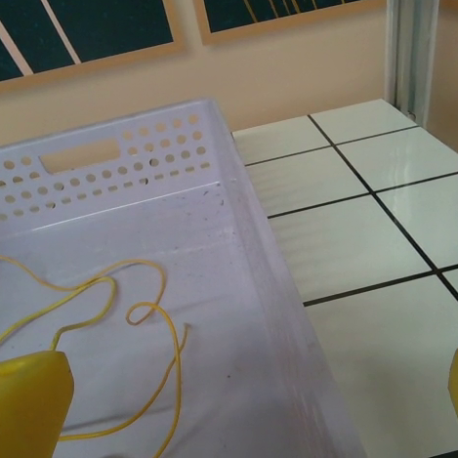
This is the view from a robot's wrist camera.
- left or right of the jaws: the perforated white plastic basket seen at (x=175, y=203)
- Left for the perforated white plastic basket seen at (x=175, y=203).
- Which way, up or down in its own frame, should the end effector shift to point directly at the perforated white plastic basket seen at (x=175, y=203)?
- To aim directly at the perforated white plastic basket seen at (x=175, y=203), the end effector must shift, in its own frame, down.
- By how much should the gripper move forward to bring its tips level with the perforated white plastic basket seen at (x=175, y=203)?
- It's 26.1 centimeters.
